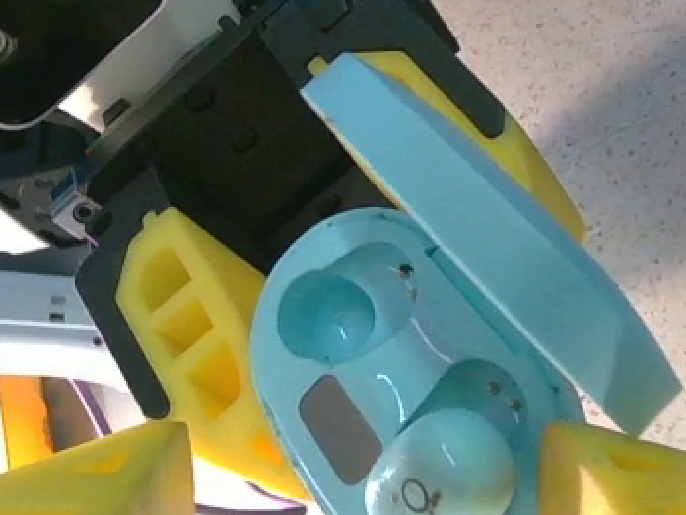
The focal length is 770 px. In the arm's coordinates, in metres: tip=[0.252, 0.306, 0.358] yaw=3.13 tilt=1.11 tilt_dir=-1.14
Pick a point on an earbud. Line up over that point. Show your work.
Earbud: at (442, 482)
Spot straight below the gripper: (414, 467)
Error right in the picture ~ 0.003 m
Error up in the picture ~ -0.002 m
Picture right, in the arm's axes = (cos(yaw), sin(yaw)) = (cos(3.13), sin(3.13)) = (-1.000, 0.012)
Picture up, in the arm's axes = (-sin(yaw), cos(yaw)) = (-0.012, -1.000)
Move = error right * picture right + error up * picture up = 0.003 * (-1.000, 0.012) + (-0.002) * (-0.012, -1.000) = (-0.003, 0.002) m
New position = tip + move = (0.252, 0.306) + (-0.003, 0.002) = (0.249, 0.308) m
Length of the move = sqrt((-0.003)**2 + 0.002**2) = 0.004 m
Lined up already (within 0.02 m)? 0.004 < 0.02, so yes
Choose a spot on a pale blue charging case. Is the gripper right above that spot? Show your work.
Pale blue charging case: at (452, 302)
Spot straight below the gripper: (414, 467)
Error right in the picture ~ 0.004 m
Error up in the picture ~ 0.022 m
Picture right, in the arm's axes = (cos(yaw), sin(yaw)) = (cos(3.13), sin(3.13)) = (-1.000, 0.012)
Picture up, in the arm's axes = (-sin(yaw), cos(yaw)) = (-0.012, -1.000)
Move = error right * picture right + error up * picture up = 0.004 * (-1.000, 0.012) + 0.022 * (-0.012, -1.000) = (-0.004, -0.022) m
New position = tip + move = (0.252, 0.306) + (-0.004, -0.022) = (0.248, 0.284) m
Length of the move = sqrt((-0.004)**2 + (-0.022)**2) = 0.022 m
Lined up (within 0.02 m)? 0.022 >= 0.02, so no
